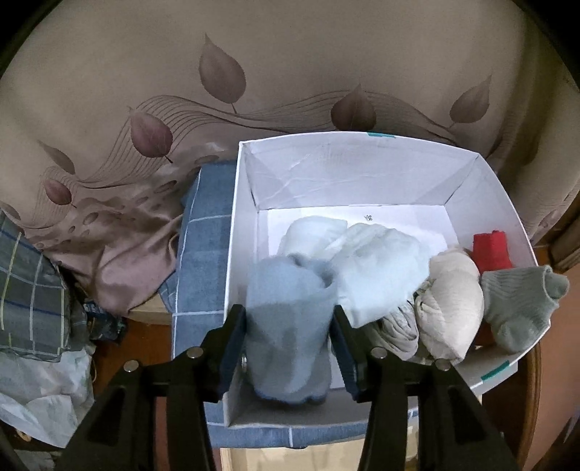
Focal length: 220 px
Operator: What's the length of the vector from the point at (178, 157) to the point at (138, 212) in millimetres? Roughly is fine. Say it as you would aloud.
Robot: one hundred sixty-two millimetres
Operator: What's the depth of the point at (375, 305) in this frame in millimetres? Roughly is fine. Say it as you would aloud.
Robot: one hundred forty-two millimetres
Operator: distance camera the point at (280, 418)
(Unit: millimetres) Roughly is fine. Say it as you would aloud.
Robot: ninety-six millimetres
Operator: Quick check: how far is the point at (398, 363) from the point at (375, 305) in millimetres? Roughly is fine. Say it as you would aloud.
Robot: seventy-nine millimetres
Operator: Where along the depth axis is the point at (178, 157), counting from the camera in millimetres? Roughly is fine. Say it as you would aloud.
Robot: three hundred eighteen millimetres
